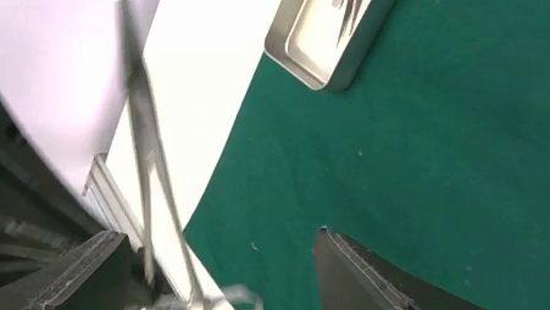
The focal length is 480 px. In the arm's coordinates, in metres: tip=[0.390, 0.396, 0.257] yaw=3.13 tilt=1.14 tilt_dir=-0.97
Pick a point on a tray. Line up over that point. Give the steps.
Tray: pixel (303, 43)
Going straight down, the gripper lands at: (517, 195)
Gap right in the image ≈ -0.178 m
Gap up in the image ≈ 0.126 m
Image right, in the arm's axes = (cos(yaw), sin(yaw)) = (cos(3.13), sin(3.13)) = (-1.000, 0.012)
Image up, in the arm's axes = (-sin(yaw), cos(yaw)) = (-0.012, -1.000)
Move = gap right · image right + gap up · image up = -0.178 · (-1.000, 0.012) + 0.126 · (-0.012, -1.000) = (0.176, -0.128) m
New position = tip + move = (0.390, 0.396) + (0.176, -0.128) = (0.566, 0.268) m
Length of the move = √(0.176² + (-0.128)²) = 0.218 m
Already lined up (within 0.02 m)? 0.218 ≥ 0.02, so no
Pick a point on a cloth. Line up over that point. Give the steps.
Cloth: pixel (462, 159)
Going straight down, the gripper lands at: (517, 195)
Gap right in the image ≈ -0.034 m
Gap up in the image ≈ 0.023 m
Image right, in the arm's axes = (cos(yaw), sin(yaw)) = (cos(3.13), sin(3.13)) = (-1.000, 0.012)
Image up, in the arm's axes = (-sin(yaw), cos(yaw)) = (-0.012, -1.000)
Move = gap right · image right + gap up · image up = -0.034 · (-1.000, 0.012) + 0.023 · (-0.012, -1.000) = (0.034, -0.023) m
New position = tip + move = (0.390, 0.396) + (0.034, -0.023) = (0.424, 0.373) m
Length of the move = √(0.034² + (-0.023)²) = 0.041 m
Already lined up (within 0.02 m)? 0.041 ≥ 0.02, so no
